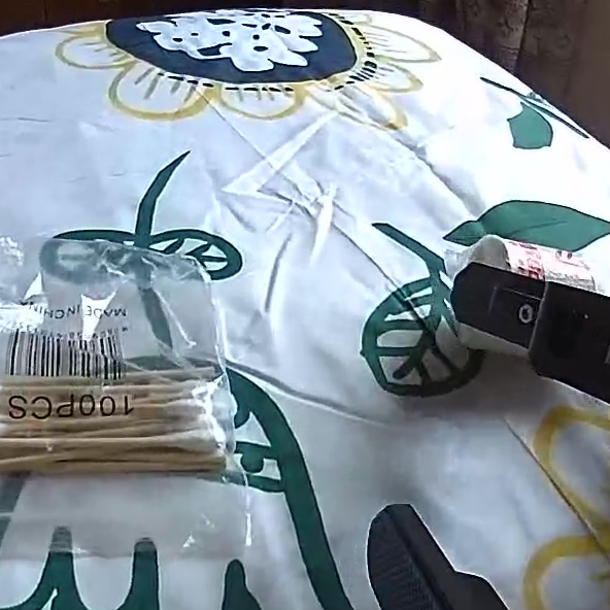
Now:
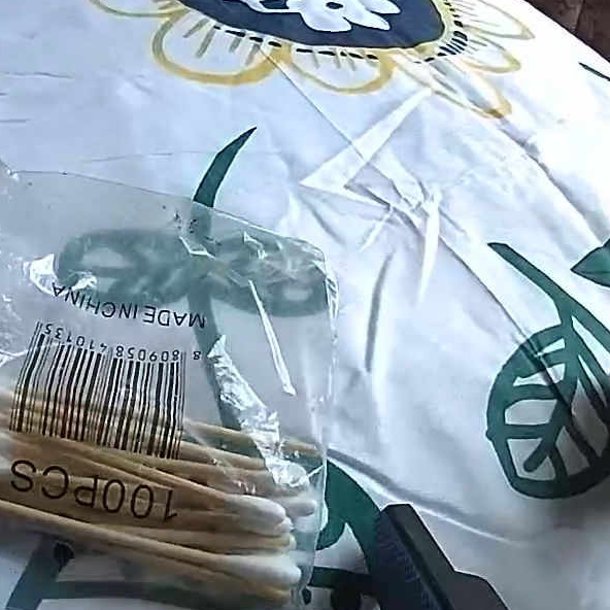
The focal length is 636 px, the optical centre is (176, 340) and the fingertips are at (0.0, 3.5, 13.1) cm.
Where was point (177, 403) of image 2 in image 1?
[125, 343]
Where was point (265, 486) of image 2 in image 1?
[192, 394]
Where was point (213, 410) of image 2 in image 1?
[152, 343]
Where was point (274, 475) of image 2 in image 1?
[198, 387]
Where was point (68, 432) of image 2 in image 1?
[47, 373]
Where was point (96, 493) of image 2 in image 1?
[72, 408]
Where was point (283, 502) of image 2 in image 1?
[207, 405]
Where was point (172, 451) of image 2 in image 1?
[123, 376]
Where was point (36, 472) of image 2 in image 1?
[26, 403]
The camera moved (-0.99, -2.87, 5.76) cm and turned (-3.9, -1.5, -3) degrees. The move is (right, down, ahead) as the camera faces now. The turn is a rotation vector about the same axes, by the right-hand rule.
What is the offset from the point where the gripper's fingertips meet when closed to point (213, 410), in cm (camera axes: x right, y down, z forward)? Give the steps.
Same point in image 1: (152, 343)
Lens distortion: small
With the camera's turn undone = (152, 343) rotated by (3.9, 1.5, 3) degrees = (170, 299)
Disparity in y = 299 - 410 = -111 px
Pixels from centre = 299 - 340 = -41 px
Depth = (focal length * move down - pixels from centre * move ahead) / disparity = (636 * (-2.87) - (-41) * 5.76) / (-111) = (-1825.32 - (-236.16)) / (-111) = -1589.16 / (-111) = 14.3 cm
Right of the camera = (x - centre x) * depth / focal length = (213 - 176) * 14.3 / 636 = 0.8 cm
Down from the camera = (y - centre y) * depth / focal length = (410 - 340) * 14.3 / 636 = 1.6 cm
Offset = (right, down, depth) - fingertips = (0.8, 1.6, 14.3) - (0.0, 3.5, 13.1) = (0.8, -1.9, 1.2) cm
Between the fingers? no
